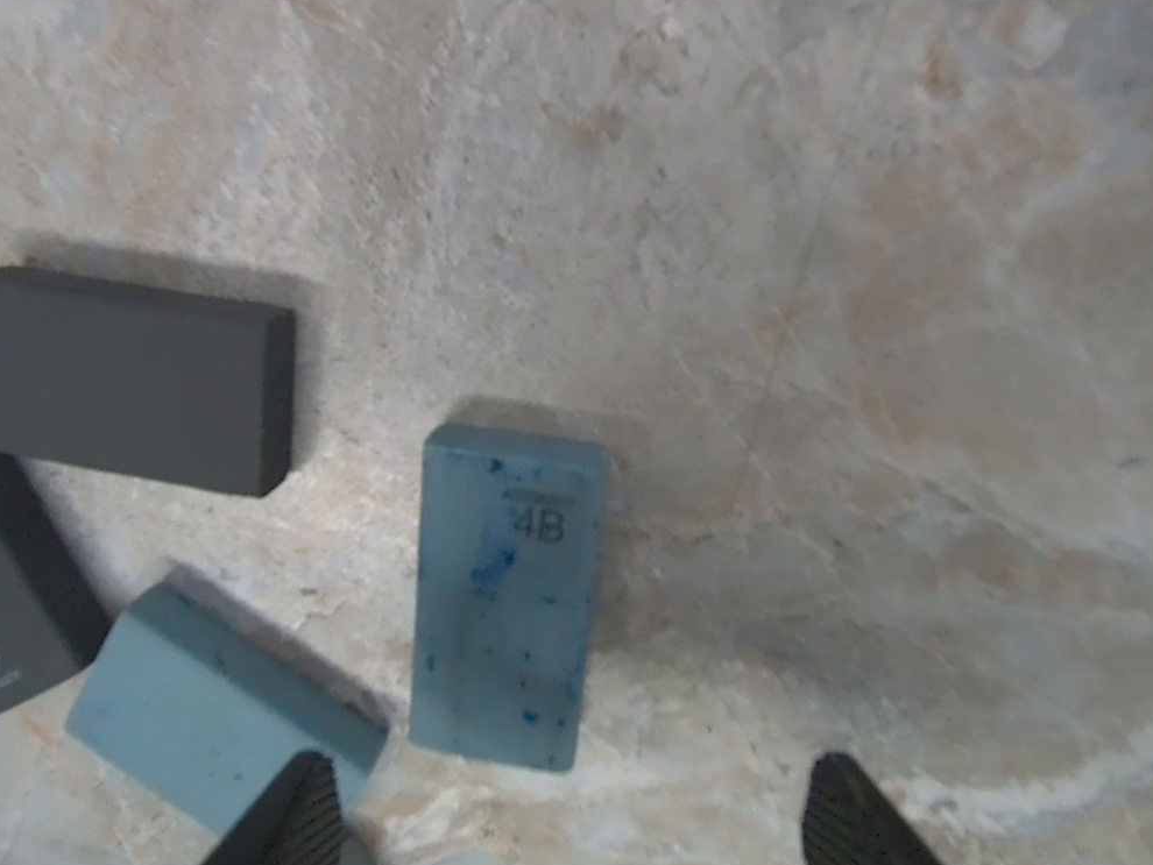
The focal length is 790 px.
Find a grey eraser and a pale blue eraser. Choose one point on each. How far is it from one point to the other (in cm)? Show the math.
Grey eraser: pixel (119, 377), depth ≈ 10.9 cm
Pale blue eraser: pixel (515, 489), depth ≈ 10.5 cm
Offset in the image plane ≈ 5.7 cm
Depth offset = 10.9 - 10.5 = 0.4 cm
Total distance = √(offset in the image plane² + depth offset²) = √(5.7² + 0.4²) = 5.7 cm
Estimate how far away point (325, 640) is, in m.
0.125
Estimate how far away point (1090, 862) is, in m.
0.116
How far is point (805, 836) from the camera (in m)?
0.095
